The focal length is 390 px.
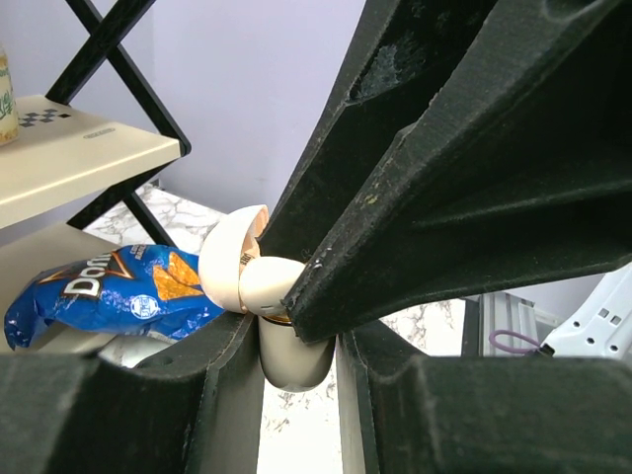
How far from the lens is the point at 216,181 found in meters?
0.834

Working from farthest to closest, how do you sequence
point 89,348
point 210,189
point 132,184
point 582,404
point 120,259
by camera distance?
1. point 210,189
2. point 132,184
3. point 120,259
4. point 89,348
5. point 582,404

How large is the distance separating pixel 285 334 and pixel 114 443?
60 mm

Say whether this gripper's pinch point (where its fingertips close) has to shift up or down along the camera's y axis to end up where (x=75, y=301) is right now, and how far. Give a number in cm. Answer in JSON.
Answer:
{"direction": "down", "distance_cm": 4.5}

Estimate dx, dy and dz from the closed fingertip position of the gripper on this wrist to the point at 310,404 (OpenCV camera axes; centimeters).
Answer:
(-0.4, 17.9, 32.0)

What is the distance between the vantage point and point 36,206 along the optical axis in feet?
1.088

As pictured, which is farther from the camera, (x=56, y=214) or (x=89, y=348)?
(x=56, y=214)

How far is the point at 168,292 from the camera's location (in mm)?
474

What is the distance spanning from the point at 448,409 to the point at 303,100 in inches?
27.75

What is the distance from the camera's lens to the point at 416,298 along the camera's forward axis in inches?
3.58

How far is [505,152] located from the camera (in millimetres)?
66

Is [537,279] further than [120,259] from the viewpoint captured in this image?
No

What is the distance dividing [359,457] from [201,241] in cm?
68.4

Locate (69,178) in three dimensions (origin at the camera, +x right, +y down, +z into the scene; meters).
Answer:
(-0.232, -0.059, 0.357)

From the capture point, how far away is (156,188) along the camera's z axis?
87.7 cm

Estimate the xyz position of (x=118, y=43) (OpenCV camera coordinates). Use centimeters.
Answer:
(-24.2, -23.9, 46.3)

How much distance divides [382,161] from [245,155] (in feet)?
2.424

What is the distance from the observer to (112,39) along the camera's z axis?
0.454 m

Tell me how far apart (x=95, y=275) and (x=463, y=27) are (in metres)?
0.468

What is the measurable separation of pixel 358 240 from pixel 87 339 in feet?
1.600

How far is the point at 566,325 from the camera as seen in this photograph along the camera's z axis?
15.11 inches

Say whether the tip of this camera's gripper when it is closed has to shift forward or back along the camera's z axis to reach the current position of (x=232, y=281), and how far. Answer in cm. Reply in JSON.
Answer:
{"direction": "back", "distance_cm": 5.3}

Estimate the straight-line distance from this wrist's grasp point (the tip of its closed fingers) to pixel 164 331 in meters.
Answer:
0.366

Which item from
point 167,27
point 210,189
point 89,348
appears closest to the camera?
point 89,348

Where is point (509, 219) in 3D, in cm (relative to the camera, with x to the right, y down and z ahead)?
(4.2, -0.5, 8.5)

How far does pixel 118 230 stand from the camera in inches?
27.13
